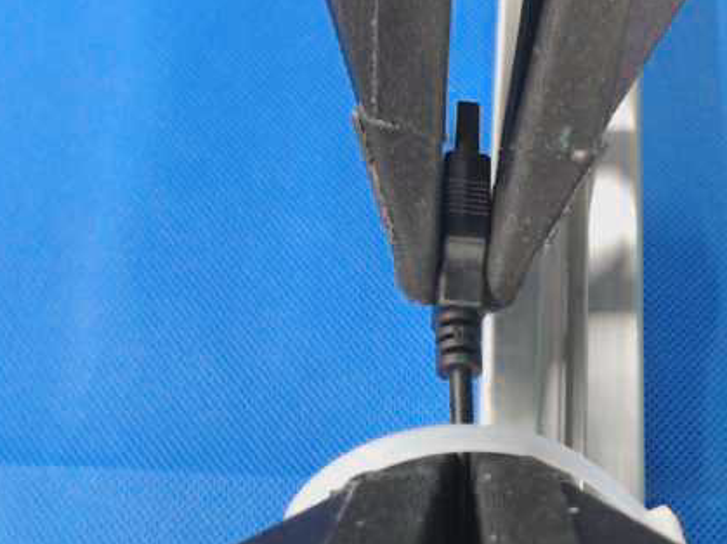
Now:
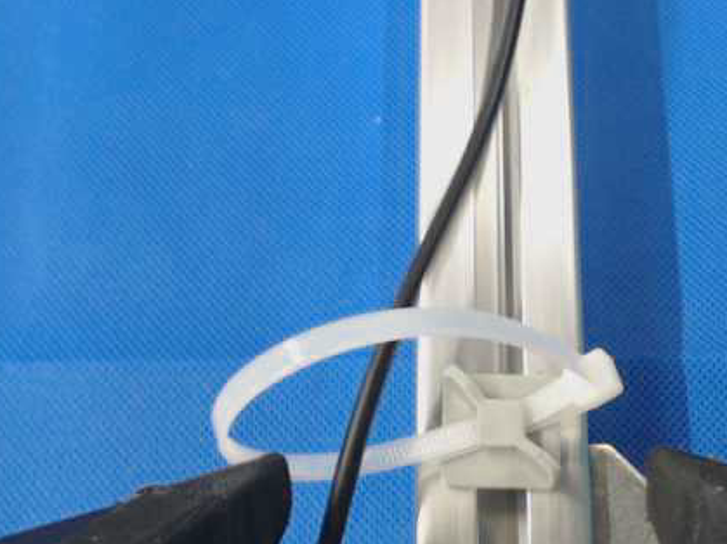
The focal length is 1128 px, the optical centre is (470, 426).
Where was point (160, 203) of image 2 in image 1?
[214, 308]
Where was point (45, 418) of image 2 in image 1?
[87, 525]
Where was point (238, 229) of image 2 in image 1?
[291, 340]
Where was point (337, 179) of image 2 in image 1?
[393, 294]
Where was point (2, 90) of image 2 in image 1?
[60, 183]
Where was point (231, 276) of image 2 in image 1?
[282, 388]
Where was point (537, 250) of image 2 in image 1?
[601, 393]
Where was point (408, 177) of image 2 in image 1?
hidden
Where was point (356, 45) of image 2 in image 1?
hidden
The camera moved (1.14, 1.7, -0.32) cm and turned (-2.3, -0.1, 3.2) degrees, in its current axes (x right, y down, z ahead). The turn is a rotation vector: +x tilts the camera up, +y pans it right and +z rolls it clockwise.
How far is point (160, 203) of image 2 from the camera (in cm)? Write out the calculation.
In image 1: (214, 308)
Lens distortion: small
With the camera's turn undone = (214, 308) rotated by (2.3, 0.1, -3.2) degrees = (207, 277)
Parallax in y = 277 − 203 = 74 px
Pixels from centre = 277 − 426 = -149 px
Depth = (focal length × move down − pixels from centre × move ahead) / parallax = (1128 × 1.7 − (-149) × (-0.32)) / 74 = (1917.6 − 47.68) / 74 = 1869.92 / 74 = 25.3 cm
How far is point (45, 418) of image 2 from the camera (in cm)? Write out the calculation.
In image 1: (87, 525)
Lens distortion: small
With the camera's turn undone = (87, 525) rotated by (2.3, 0.1, -3.2) degrees = (95, 501)
Parallax in y = 501 − 418 = 83 px
Pixels from centre = 501 − 426 = 75 px
Depth = (focal length × move down − pixels from centre × move ahead) / parallax = (1128 × 1.7 − 75 × (-0.32)) / 83 = (1917.6 − (-24)) / 83 = 1941.6 / 83 = 23.4 cm
